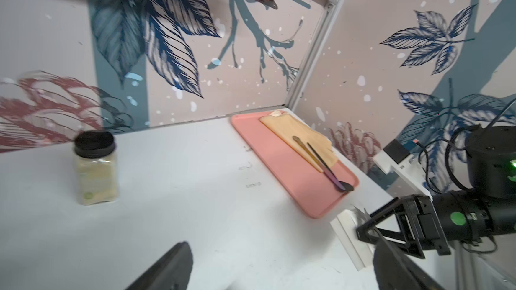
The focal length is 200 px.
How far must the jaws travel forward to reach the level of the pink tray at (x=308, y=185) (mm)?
roughly 358 millimetres
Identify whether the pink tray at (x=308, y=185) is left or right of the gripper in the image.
right
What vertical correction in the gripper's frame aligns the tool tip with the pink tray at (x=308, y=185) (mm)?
257 millimetres down
